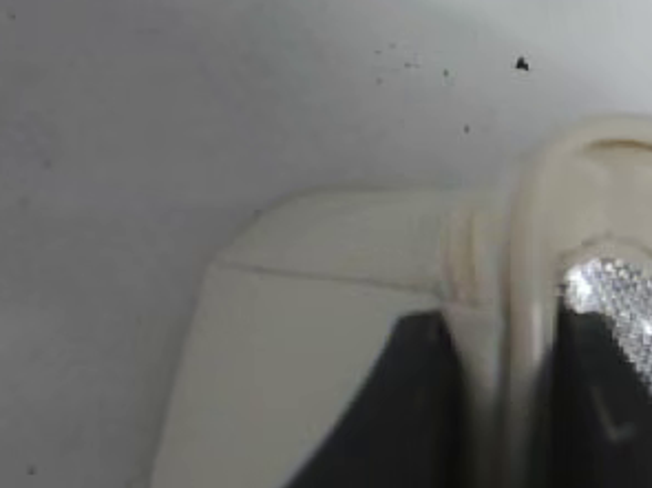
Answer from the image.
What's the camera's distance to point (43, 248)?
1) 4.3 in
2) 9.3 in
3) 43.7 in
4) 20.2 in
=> 2
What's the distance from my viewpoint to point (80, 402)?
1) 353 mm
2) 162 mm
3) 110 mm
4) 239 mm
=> 4
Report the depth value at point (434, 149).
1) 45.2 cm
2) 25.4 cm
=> 2
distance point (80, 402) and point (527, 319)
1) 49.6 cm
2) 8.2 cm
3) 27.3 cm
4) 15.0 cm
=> 4
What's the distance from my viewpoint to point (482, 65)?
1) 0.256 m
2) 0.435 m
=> 1
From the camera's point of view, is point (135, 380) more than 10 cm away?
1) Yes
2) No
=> 1
